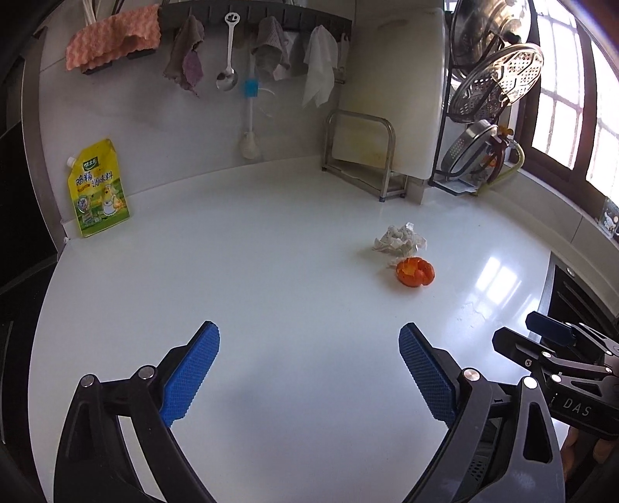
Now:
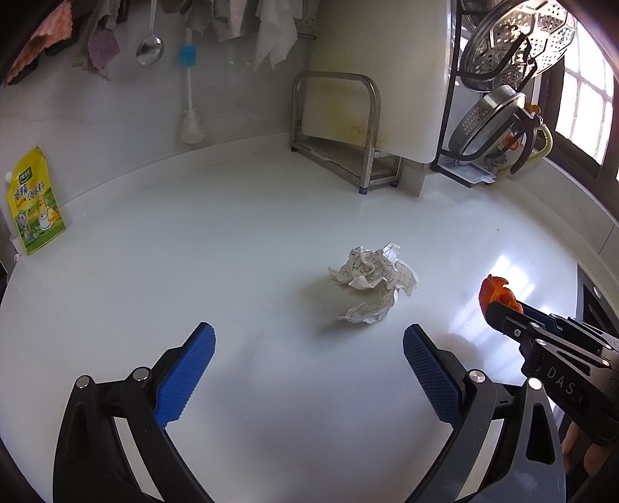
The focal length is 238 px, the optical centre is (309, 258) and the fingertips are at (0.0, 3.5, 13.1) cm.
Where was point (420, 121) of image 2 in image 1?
[421, 151]
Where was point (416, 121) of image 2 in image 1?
[419, 151]
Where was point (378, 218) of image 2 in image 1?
[394, 218]
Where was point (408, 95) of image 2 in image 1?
[414, 133]
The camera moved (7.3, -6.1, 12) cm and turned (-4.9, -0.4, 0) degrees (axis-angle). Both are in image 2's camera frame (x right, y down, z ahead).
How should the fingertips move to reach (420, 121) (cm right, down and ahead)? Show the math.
Same point in image 1: (421, 151)
Lens distortion: too large to triangulate
Estimated depth: about 21.3 cm
Right of the camera: about 12.4 cm
Down from the camera: about -15.4 cm
Offset = (right, down, depth) - fingertips = (12.4, -15.4, 21.3) - (0.0, 3.5, 13.1) = (12.4, -18.9, 8.2) cm
Between the fingers? no
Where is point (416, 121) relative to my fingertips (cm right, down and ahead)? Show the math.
Same point in image 1: (419, 151)
Lens distortion: too large to triangulate
Estimated depth: about 21.7 cm
Right of the camera: about 12.1 cm
Down from the camera: about -15.6 cm
Offset = (right, down, depth) - fingertips = (12.1, -15.6, 21.7) - (0.0, 3.5, 13.1) = (12.1, -19.1, 8.6) cm
Between the fingers? no
